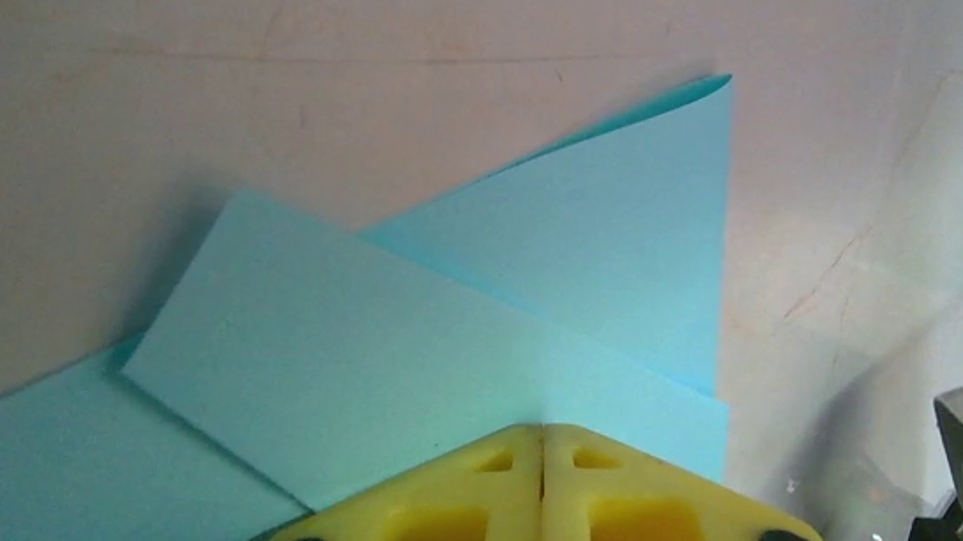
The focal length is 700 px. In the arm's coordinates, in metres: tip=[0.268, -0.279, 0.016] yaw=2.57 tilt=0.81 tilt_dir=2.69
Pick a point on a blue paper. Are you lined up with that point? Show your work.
Blue paper: pixel (99, 499)
Spot straight below the gripper: (530, 452)
Gap right in the image ≈ -0.048 m
Gap up in the image ≈ 0.024 m (measured in the arm's xy plane; from this camera angle, the point appears below the landing spot)
Image right, in the arm's axes = (cos(yaw), sin(yaw)) = (cos(2.57), sin(2.57)) = (-0.841, 0.541)
Image up, in the arm's axes = (-sin(yaw), cos(yaw)) = (-0.541, -0.841)
Move = gap right × image right + gap up × image up = -0.048 × (-0.841, 0.541) + 0.024 × (-0.541, -0.841) = (0.027, -0.046) m
Target = tip + move = (0.268, -0.279) + (0.027, -0.046) = (0.295, -0.325) m
Length of the move = √(0.027² + (-0.046)²) = 0.053 m
Lined up (within 0.02 m)? 0.053 ≥ 0.02, so no
